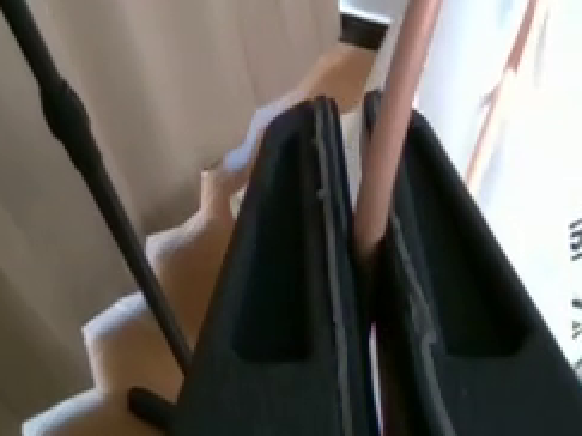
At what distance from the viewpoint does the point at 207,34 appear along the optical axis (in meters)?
1.28

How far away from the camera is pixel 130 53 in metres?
1.10

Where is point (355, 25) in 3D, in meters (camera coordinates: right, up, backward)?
(0.145, 0.443, -1.752)

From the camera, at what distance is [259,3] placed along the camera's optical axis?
140.3 centimetres

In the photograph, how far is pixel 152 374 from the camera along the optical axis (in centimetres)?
137.2

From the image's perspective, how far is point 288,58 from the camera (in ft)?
5.28

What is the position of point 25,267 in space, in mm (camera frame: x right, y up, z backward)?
(-356, -64, -1042)

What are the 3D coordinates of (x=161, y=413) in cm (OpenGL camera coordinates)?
(-21.4, -31.8, -130.3)

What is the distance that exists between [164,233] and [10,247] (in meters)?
0.44

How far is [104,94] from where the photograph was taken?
3.567 ft

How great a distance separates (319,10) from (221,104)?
36.7cm

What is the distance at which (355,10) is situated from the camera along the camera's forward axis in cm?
171.5

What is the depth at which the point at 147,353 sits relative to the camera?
1.40 m

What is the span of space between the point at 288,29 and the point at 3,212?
0.78 m

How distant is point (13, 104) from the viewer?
0.89 metres
